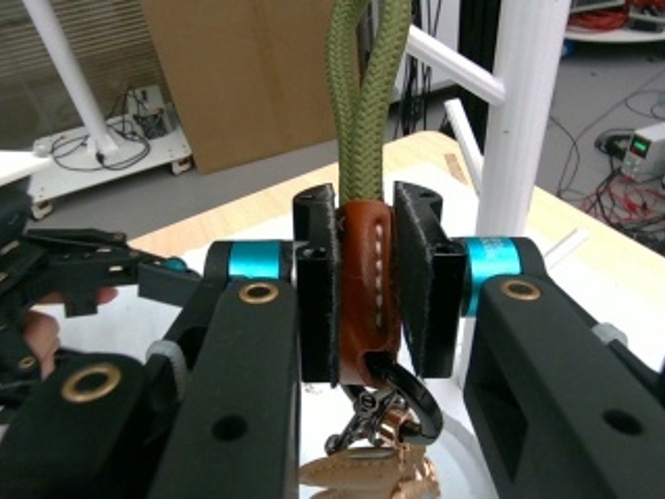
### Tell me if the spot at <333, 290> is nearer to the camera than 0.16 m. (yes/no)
yes

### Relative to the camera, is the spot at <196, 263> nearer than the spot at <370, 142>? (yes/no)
no

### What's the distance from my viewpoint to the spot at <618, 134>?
1.779 m

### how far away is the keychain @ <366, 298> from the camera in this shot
0.102 m

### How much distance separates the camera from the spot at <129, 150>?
1.944 m

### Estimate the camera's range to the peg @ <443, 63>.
0.143 m

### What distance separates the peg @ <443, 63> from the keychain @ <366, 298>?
0.085 m

